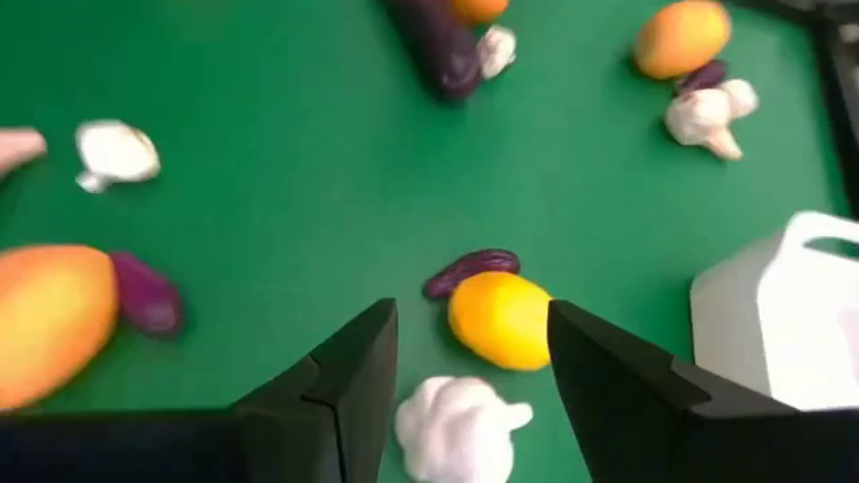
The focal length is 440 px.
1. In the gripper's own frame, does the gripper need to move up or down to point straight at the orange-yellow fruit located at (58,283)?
down
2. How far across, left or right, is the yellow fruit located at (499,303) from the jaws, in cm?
right 2.4
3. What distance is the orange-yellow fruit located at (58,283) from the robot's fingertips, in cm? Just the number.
18.4
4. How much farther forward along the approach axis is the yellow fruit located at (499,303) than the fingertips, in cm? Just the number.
9.8
